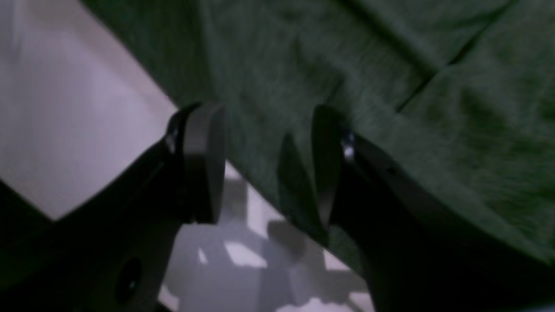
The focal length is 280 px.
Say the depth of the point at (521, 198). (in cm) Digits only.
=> 16.1
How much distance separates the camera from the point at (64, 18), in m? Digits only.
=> 0.182
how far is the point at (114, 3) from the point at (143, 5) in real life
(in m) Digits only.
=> 0.021
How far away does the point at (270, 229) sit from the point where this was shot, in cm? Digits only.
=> 17.6
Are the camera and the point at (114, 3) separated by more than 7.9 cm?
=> yes
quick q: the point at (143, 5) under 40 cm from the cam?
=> yes
